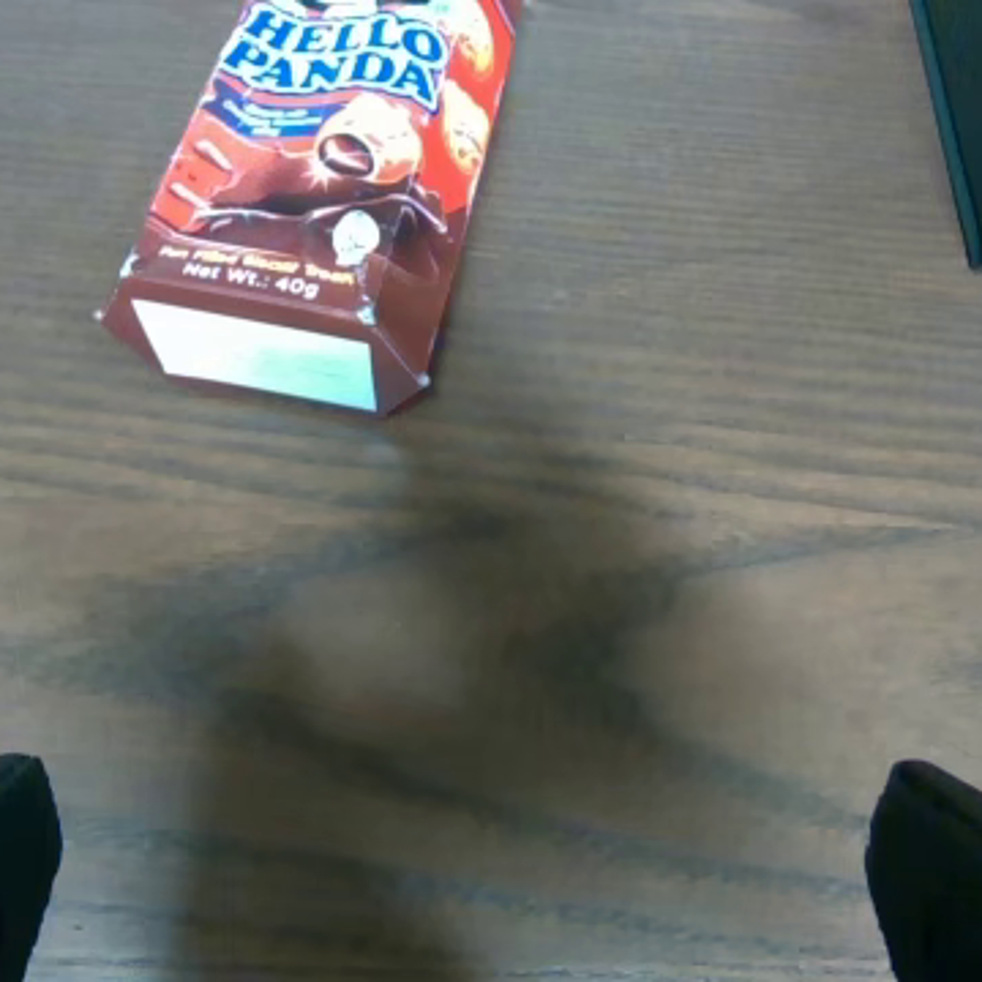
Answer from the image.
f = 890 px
> How far are the fingers' ends from the Hello Panda box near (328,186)? Report lengths in inches. Reply in plain English.
Something like 5.8 inches.
